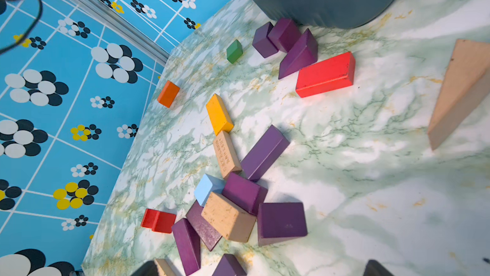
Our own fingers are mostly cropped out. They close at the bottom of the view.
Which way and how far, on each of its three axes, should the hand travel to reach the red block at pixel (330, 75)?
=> 2.9 in right, 2.2 in up, 6.4 in forward
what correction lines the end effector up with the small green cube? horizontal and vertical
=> 1.5 in left, 2.8 in up
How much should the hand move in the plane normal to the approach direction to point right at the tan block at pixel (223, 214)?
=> 1.4 in left, 2.7 in down
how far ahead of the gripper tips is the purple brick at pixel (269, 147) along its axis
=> 5.9 in
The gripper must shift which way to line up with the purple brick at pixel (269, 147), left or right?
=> Right
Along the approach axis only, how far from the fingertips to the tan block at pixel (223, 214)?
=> 4.3 in
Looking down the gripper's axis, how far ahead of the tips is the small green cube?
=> 13.9 in
